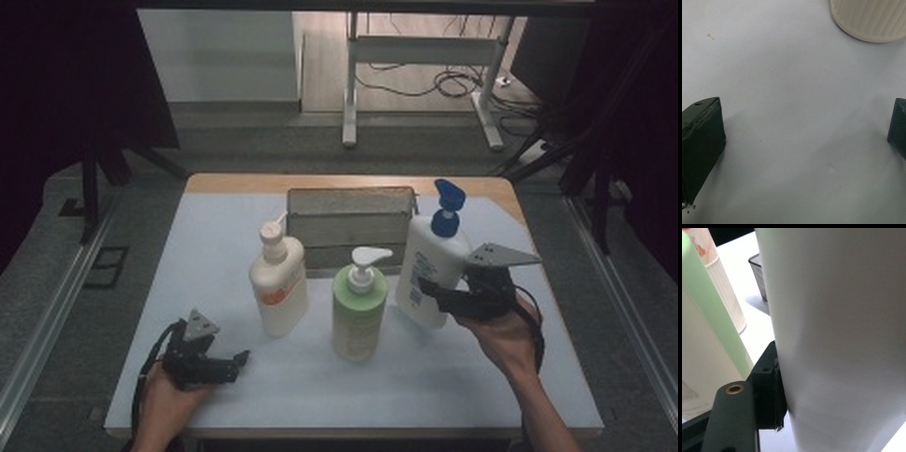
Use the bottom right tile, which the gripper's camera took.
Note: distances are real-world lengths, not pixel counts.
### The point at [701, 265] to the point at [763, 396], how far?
3.8 inches

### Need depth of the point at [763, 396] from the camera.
3.2 inches

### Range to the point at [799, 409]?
3.2 inches

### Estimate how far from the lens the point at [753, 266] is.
12.5 inches

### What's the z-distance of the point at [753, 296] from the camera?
15.1 inches

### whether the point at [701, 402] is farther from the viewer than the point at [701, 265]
yes

